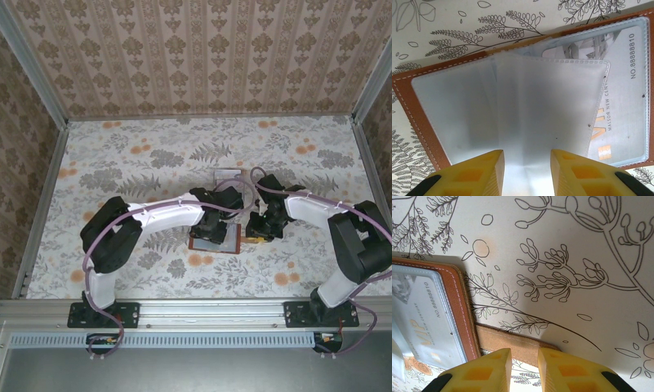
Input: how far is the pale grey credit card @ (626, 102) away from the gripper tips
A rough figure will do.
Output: 7 centimeters.
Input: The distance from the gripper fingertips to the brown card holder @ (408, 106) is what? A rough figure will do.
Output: 8 centimeters.
